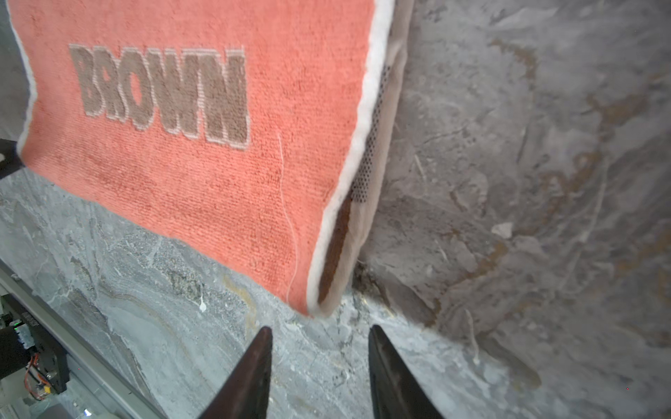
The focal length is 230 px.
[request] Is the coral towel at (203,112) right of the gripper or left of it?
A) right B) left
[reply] B
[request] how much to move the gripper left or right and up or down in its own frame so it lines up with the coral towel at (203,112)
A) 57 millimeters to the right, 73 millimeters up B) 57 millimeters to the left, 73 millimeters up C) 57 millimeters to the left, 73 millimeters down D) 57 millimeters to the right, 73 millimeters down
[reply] B
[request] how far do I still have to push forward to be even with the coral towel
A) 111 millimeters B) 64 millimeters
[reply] B
